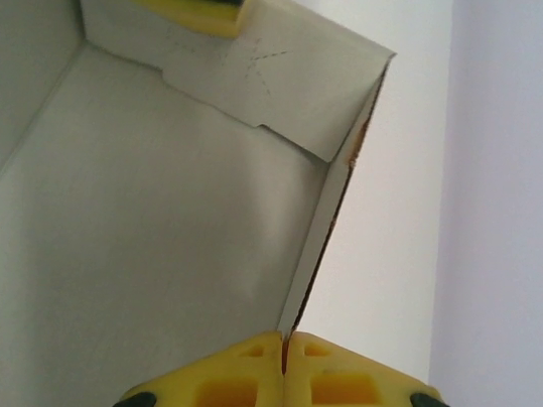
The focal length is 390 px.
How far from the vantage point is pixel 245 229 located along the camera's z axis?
15.4cm

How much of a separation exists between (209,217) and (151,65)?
6.0 cm

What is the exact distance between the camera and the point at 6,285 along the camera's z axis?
0.120 meters

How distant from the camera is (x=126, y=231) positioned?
0.446 ft

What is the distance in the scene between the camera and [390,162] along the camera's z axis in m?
0.347

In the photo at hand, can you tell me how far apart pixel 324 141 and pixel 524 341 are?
0.539 m

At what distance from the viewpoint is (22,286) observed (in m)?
0.121

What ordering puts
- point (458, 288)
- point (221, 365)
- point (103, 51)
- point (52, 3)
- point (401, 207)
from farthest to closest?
point (458, 288), point (401, 207), point (103, 51), point (52, 3), point (221, 365)

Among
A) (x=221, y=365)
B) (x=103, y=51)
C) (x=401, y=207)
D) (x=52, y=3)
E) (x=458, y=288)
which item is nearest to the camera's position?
(x=221, y=365)

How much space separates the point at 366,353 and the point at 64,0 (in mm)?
350

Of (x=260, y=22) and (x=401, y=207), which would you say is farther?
(x=401, y=207)

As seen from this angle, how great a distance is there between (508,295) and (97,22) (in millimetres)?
579

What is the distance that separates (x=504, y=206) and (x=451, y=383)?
0.302 meters

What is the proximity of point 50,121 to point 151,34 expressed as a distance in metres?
0.045

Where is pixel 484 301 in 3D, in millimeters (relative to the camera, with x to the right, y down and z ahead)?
(301, 139, 550)

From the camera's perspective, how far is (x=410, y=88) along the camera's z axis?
358mm

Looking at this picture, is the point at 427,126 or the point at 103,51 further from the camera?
the point at 427,126

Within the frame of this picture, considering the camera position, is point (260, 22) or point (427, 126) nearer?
point (260, 22)

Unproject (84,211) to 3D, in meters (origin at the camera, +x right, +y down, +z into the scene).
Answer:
(-0.062, 0.002, 0.131)

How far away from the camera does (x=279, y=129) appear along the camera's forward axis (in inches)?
5.91

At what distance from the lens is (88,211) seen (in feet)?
0.432

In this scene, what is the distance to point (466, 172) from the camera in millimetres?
523

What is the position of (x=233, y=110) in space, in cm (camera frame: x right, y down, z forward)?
(-1.4, -3.5, 14.9)
